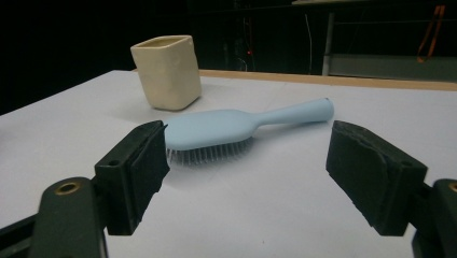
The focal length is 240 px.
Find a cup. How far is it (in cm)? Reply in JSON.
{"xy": [164, 55], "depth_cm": 33.7}
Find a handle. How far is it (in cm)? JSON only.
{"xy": [315, 110], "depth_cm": 29.6}
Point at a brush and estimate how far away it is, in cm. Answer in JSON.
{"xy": [208, 135], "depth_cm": 24.7}
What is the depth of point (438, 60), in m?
1.122
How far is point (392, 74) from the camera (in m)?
1.294
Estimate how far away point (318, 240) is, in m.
0.176
